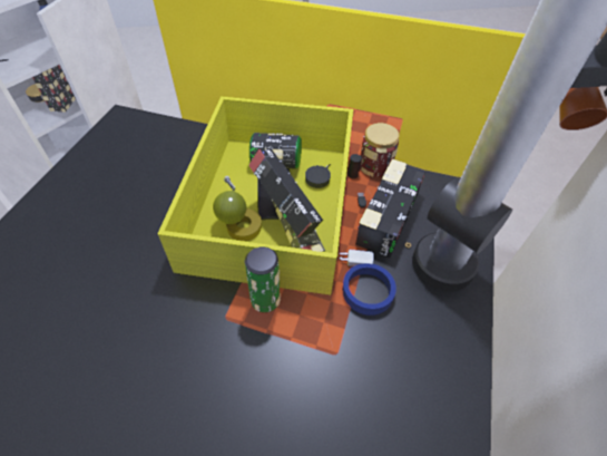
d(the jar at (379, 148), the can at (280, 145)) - 0.213 metres
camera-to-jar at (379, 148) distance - 0.887 metres
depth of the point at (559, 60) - 0.441 metres
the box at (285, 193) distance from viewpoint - 0.761 metres
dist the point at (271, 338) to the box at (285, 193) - 0.259 metres
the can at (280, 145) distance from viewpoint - 0.897 metres
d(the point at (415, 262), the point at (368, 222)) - 0.117 metres
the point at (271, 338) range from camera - 0.704 metres
